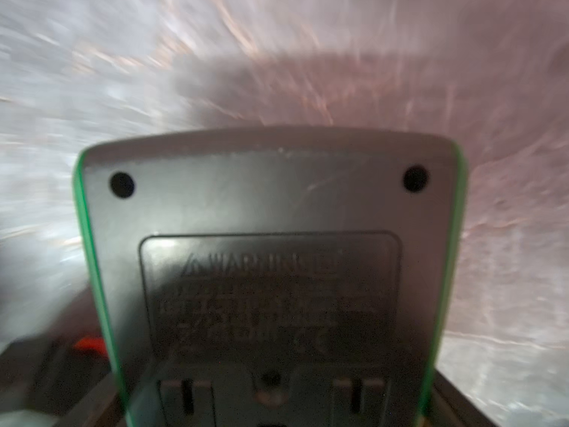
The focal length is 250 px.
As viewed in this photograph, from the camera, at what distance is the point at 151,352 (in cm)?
5.9

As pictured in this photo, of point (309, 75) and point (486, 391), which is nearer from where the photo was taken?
point (309, 75)

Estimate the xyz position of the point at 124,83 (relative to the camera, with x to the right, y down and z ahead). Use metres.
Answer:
(-0.062, -0.047, 0.094)

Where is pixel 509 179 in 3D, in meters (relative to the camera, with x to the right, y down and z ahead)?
(0.090, -0.013, 0.106)

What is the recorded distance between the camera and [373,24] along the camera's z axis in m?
0.092

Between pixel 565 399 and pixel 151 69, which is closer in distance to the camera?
pixel 151 69

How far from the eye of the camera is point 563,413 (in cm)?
13.2

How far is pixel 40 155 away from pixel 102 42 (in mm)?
50

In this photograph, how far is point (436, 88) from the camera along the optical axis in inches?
3.83

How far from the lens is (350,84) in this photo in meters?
0.096

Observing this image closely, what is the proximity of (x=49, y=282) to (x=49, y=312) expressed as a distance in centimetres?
1.5

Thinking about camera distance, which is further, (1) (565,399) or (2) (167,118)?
(1) (565,399)

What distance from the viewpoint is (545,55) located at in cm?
9.6

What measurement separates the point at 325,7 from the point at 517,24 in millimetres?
69

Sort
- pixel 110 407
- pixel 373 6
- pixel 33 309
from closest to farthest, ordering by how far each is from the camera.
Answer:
1. pixel 110 407
2. pixel 373 6
3. pixel 33 309

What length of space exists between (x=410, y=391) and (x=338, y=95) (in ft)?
0.292

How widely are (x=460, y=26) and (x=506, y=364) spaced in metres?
0.138

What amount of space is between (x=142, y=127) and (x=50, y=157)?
0.041m

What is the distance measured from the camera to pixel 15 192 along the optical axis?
0.102 metres

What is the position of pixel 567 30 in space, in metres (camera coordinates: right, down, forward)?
(0.101, -0.061, 0.095)

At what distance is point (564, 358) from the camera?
125 millimetres

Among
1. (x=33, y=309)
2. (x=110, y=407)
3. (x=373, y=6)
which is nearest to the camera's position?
(x=110, y=407)

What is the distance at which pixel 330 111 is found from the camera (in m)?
0.098
